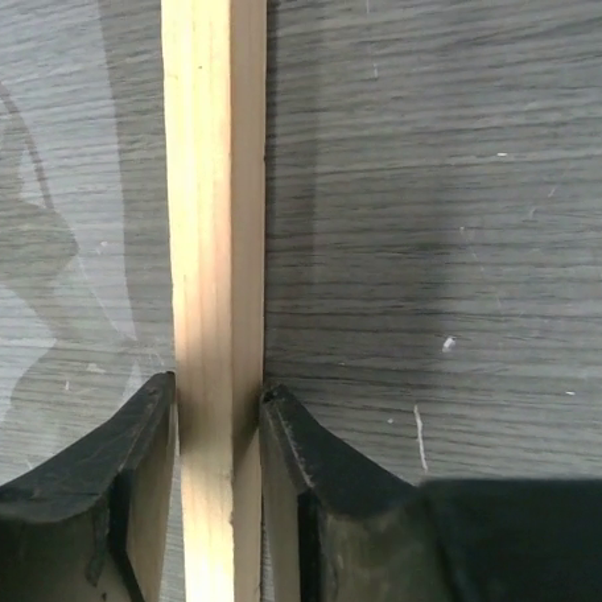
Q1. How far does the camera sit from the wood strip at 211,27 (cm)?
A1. 11.3 centimeters

